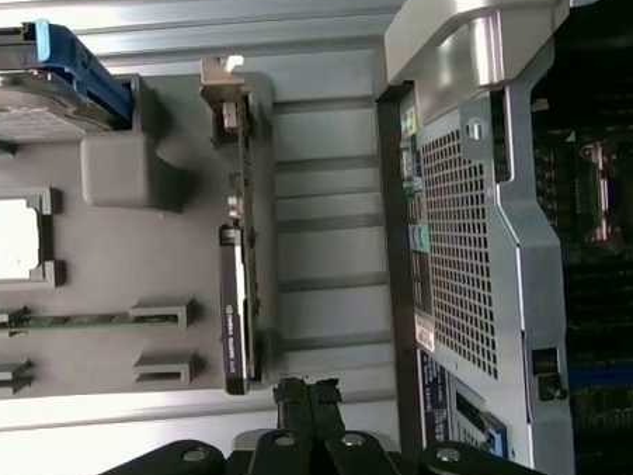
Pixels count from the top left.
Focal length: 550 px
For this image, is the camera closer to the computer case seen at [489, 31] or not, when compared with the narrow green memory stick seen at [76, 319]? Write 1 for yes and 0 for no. 1
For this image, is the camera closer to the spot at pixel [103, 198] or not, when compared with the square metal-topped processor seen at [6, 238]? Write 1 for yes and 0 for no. 1
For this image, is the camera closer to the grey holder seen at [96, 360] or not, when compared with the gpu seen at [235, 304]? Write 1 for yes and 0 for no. 0
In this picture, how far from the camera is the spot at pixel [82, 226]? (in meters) approx. 0.35 meters
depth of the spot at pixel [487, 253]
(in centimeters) approx. 24 centimeters
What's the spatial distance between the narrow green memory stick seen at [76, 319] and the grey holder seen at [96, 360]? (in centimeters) approx. 3 centimeters
